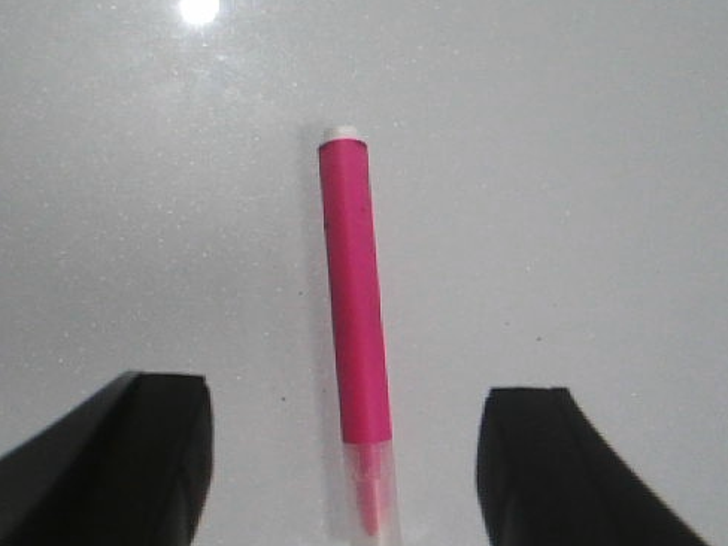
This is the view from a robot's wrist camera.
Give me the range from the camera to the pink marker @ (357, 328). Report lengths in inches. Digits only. 8.6
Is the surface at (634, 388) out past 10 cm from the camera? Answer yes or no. Yes
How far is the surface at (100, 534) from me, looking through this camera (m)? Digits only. 0.082
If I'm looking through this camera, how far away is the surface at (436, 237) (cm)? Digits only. 24.0
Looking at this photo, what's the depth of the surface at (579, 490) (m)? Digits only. 0.090
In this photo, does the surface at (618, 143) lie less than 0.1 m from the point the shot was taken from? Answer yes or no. No
